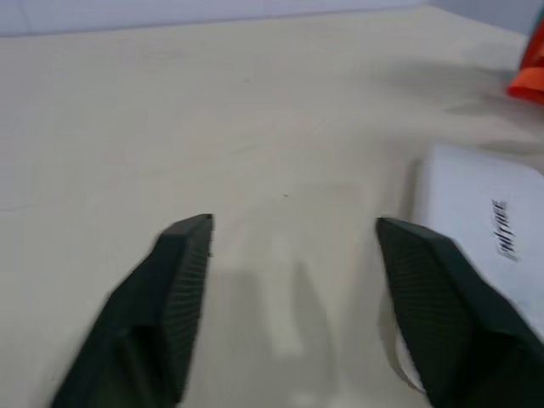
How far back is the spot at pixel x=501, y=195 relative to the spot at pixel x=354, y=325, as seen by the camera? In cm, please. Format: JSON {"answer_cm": 3.0}
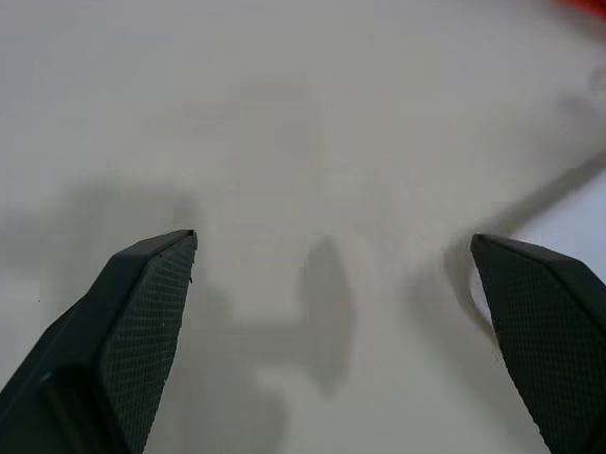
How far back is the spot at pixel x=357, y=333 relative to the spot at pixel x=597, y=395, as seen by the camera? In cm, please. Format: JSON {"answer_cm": 8.5}
